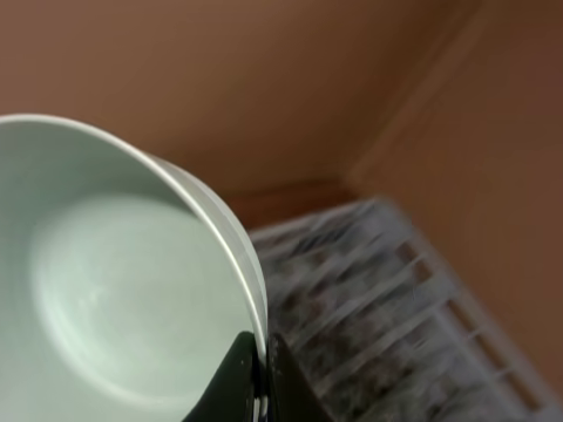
- Tell me the distance between the camera and pixel (508, 259).
A: 52.9 cm B: 31.1 cm
- A
- Report the point-to-point distance between pixel (486, 405) and pixel (499, 134).
A: 34.0 cm B: 16.3 cm
- A
- What is the depth value of pixel (168, 366)?
A: 61.1 cm B: 29.7 cm C: 14.4 cm D: 125.8 cm
- C
- Tell me the distance between the camera and pixel (48, 225).
A: 13.6 cm B: 19.5 cm
- A
- distance from camera to pixel (528, 400)?
A: 47.2 cm B: 5.1 cm C: 22.5 cm D: 10.8 cm
- A
- Is pixel (486, 405) out past 80 cm from the camera?
A: No B: Yes
- A
- How far is pixel (48, 225) to pixel (508, 259)?
A: 32.6 cm B: 55.8 cm
- B
- Camera distance of pixel (499, 134)?
A: 52.1 cm B: 80.1 cm
- A
